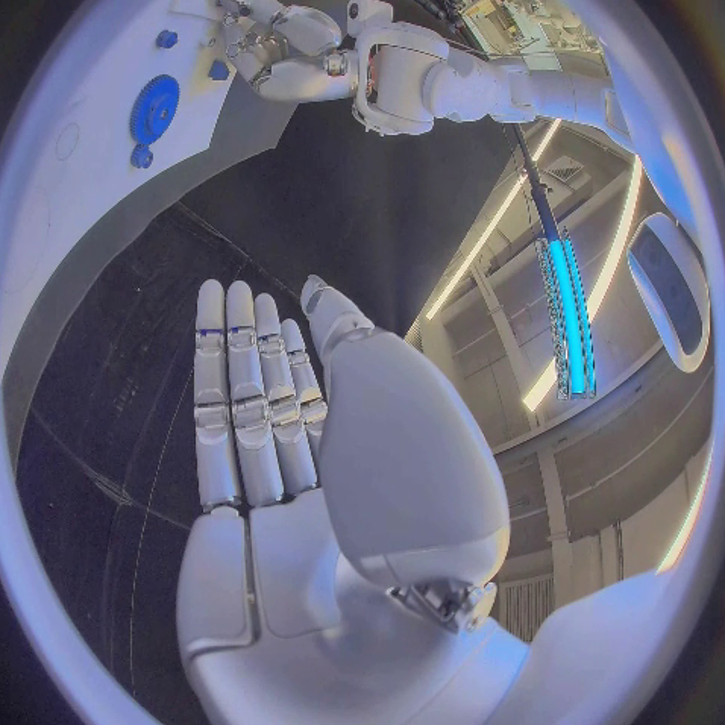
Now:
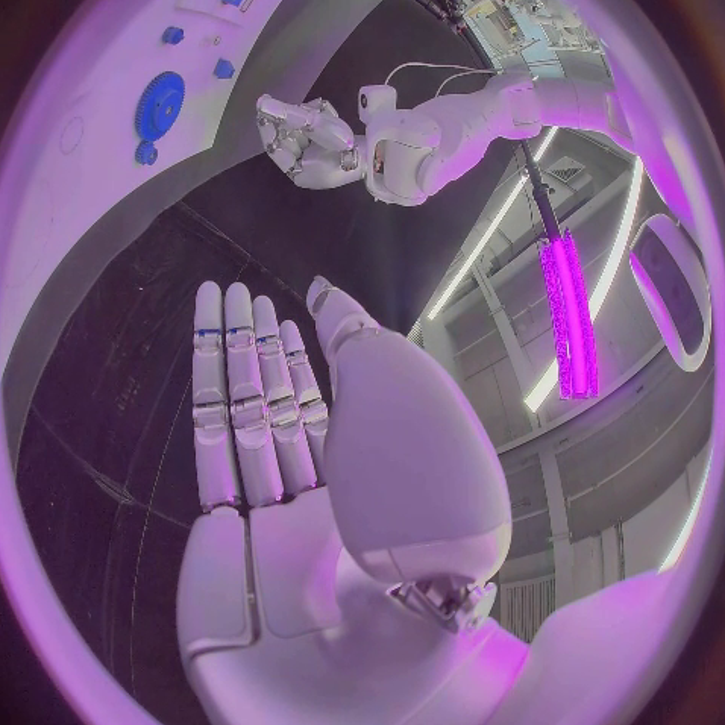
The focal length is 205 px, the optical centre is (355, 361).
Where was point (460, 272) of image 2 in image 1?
[458, 271]
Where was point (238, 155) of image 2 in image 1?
[235, 157]
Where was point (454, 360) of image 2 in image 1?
[452, 359]
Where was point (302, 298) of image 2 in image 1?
[298, 297]
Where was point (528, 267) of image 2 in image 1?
[527, 267]
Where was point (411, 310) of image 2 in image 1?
[410, 309]
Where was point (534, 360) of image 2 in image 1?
[532, 359]
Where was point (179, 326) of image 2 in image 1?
[177, 327]
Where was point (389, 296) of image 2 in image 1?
[386, 296]
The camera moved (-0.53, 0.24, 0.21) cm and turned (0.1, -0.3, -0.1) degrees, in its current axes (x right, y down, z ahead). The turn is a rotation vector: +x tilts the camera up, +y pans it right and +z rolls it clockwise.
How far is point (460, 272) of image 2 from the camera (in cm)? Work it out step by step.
In image 1: (458, 271)
Lens distortion: too large to triangulate
Estimated depth ≈ 245.4 cm
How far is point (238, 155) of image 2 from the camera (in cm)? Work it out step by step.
In image 1: (235, 157)
Lens distortion: too large to triangulate
Estimated depth ≈ 32.7 cm
